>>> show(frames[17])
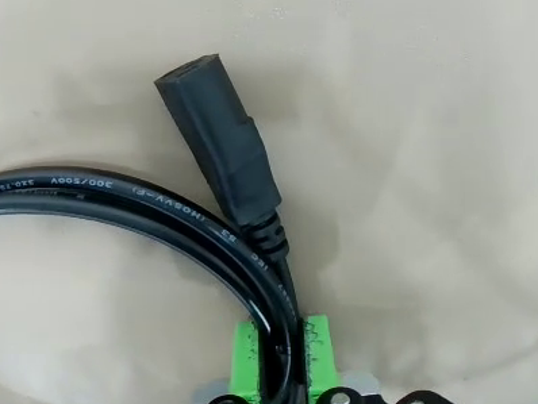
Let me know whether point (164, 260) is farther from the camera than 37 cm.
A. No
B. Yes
A.
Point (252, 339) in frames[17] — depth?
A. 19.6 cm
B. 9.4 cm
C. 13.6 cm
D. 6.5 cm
C.
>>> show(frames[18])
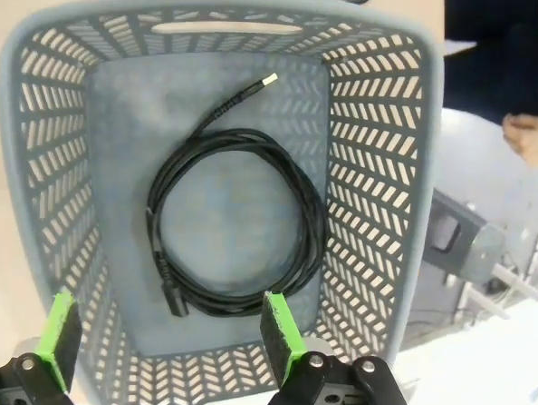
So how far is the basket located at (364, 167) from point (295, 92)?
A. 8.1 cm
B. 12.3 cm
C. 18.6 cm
A.
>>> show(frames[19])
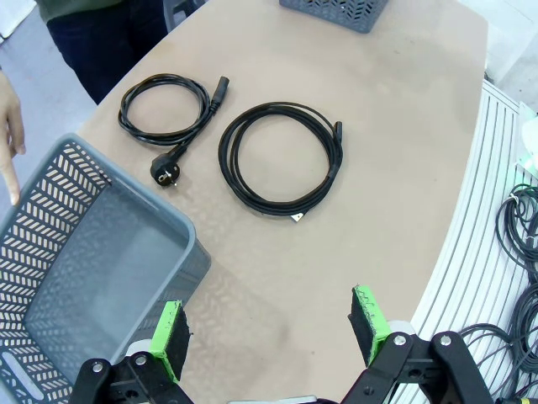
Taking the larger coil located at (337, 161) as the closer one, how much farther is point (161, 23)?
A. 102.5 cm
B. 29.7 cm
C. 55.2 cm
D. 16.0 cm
B.
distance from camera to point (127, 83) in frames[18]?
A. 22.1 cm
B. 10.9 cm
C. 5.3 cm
A.
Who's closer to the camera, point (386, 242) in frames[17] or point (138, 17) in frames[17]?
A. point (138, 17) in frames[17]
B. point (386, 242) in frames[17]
A.
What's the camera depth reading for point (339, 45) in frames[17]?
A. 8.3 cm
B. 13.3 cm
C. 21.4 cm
B.
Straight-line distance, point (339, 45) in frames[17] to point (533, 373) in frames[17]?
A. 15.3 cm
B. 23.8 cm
A.
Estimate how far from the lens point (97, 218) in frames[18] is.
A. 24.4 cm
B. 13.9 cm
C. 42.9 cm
A.
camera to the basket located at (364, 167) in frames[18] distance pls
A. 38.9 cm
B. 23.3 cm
B.
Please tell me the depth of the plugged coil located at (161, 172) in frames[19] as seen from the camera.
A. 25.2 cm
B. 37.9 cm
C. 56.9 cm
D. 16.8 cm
B.
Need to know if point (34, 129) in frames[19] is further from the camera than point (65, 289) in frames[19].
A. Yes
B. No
A.
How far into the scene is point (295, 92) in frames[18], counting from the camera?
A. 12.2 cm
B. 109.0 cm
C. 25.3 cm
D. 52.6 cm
C.
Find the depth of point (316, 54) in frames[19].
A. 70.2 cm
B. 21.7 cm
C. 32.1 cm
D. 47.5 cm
D.
